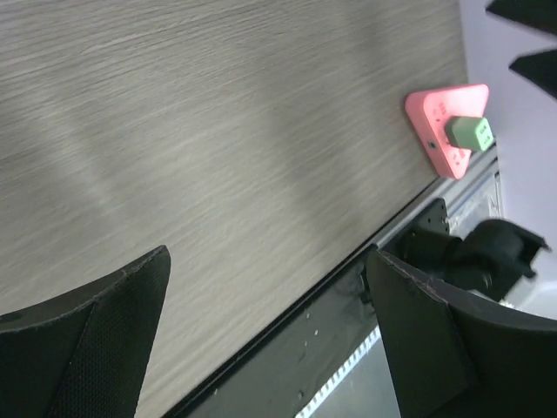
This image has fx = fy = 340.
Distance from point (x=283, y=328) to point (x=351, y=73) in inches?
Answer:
The distance is about 11 inches.
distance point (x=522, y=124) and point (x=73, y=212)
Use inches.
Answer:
Just about 27 inches.
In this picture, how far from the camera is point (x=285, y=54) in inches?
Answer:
The depth is 13 inches.
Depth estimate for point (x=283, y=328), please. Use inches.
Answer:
14 inches from the camera.
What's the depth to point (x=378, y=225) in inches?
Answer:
It's 17 inches away.
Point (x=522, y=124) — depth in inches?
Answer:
The depth is 23 inches.
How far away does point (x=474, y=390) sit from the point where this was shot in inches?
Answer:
Around 3 inches.
